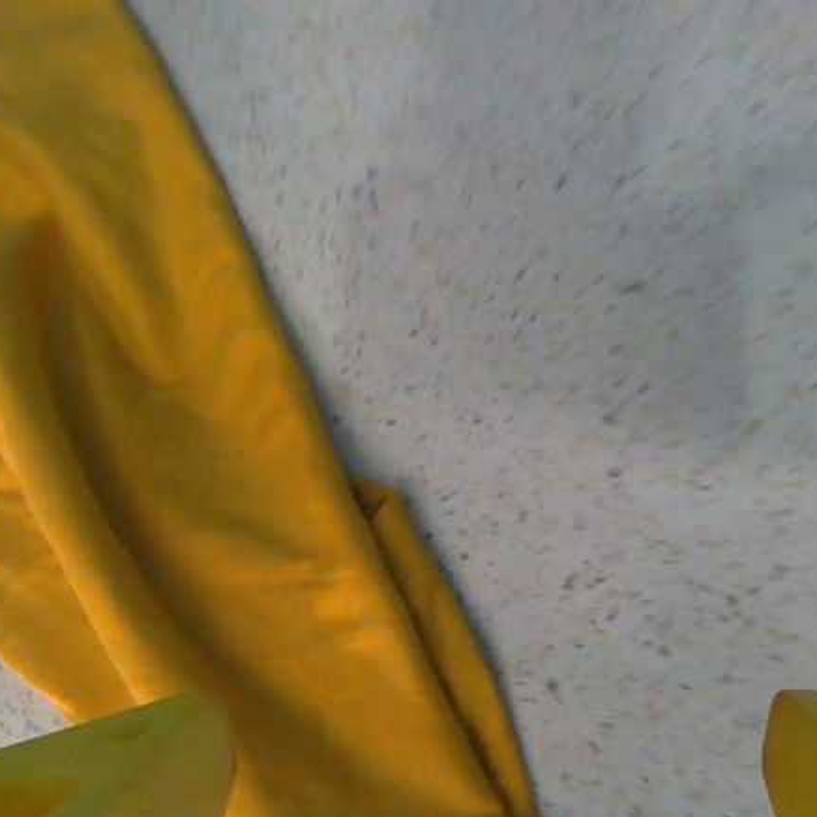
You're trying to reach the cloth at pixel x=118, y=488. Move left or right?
left
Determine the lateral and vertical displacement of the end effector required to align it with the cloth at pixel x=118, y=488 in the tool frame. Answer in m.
left by 0.126, then down by 0.046
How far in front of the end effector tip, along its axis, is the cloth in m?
0.148
